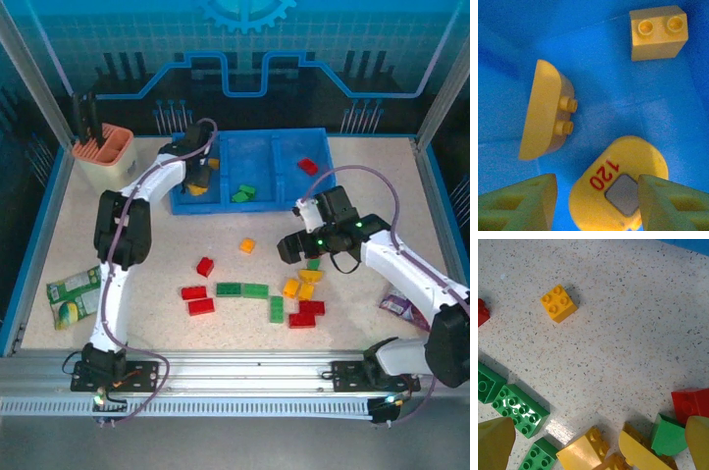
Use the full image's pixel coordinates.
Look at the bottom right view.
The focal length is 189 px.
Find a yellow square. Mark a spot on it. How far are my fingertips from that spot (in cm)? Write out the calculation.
Where the fingertips would meet: pixel (599, 426), depth: about 9.3 cm
Yellow square: pixel (558, 302), depth: about 21.8 cm
Forward = object depth - fingertip depth = 21.8 - 9.3 = 12.5 cm
Right of the fingertips: about -4.5 cm
Down from the fingertips: about -9.7 cm
Total distance = sqrt(forward^2 + right^2 + down^2) = sqrt(12.5^2 + (-4.5)^2 + (-9.7)^2) = 16.4 cm
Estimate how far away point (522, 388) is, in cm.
24.0
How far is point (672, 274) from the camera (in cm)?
21.1
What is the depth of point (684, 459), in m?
0.192
